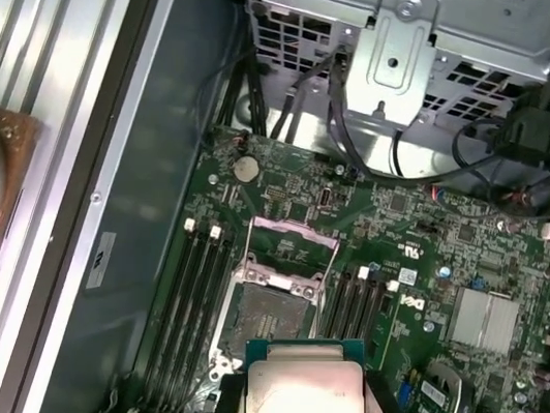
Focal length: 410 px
Assess if the cpu cover @ (294, 236) is at a larger distance from the camera than point (543, 164). (Y/N)
Answer:
Y
is the camera less than 100 millimetres away from point (53, 254)
(Y/N)
Answer:
N
What's the depth of point (421, 49) in this frame, in millimetres? A rough figure will do. Digits only.
Answer:
253
Say which is nearer to the lens: point (284, 349) or point (366, 308).
Answer:
point (284, 349)
How much is the distance from the cpu cover @ (294, 236) to point (284, 349), in millimetres? A rough figure will do. Digits only.
Answer:
174
